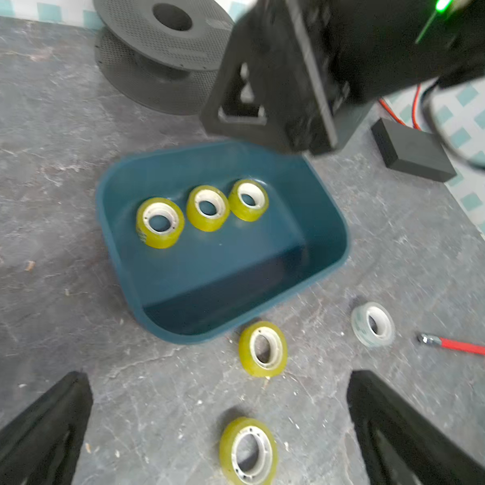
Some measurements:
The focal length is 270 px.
The image puts the tape roll located at (x=156, y=207) at a depth of twenty-nine centimetres.
From the image, the width of the tape roll located at (x=156, y=207) is estimated at five centimetres.
Of the grey spool located at (x=172, y=91) and the yellow roll located at (x=204, y=192), the lower depth value goes to the yellow roll.
The real-world width of the yellow roll located at (x=204, y=192) is close to five centimetres.
